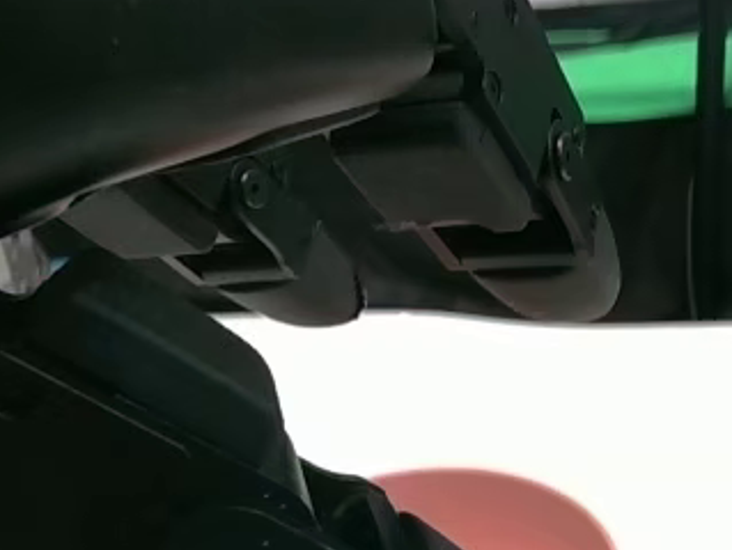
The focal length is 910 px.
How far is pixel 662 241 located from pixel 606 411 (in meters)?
0.39

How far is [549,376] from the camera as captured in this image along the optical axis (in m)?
0.49

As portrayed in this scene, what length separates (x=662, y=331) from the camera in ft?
1.75

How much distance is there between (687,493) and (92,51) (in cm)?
36.3

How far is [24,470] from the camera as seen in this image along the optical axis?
0.09 m

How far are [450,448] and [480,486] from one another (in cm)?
14.3

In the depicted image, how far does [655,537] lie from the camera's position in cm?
35.0

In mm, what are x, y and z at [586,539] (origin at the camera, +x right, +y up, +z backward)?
(63, -76, -254)

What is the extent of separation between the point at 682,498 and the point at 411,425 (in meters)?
0.14

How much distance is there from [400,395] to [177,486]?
0.40 meters

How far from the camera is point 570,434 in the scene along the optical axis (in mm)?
435

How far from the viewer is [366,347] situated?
21.96 inches

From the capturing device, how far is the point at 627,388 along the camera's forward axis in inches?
18.70

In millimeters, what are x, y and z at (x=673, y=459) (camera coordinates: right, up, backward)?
(141, -85, -403)

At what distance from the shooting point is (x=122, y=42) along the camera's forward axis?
0.224 ft

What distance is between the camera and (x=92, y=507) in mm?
88

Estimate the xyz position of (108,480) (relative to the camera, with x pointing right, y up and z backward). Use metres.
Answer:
(-0.024, -0.020, -0.088)

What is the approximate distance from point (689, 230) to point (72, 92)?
79.7cm
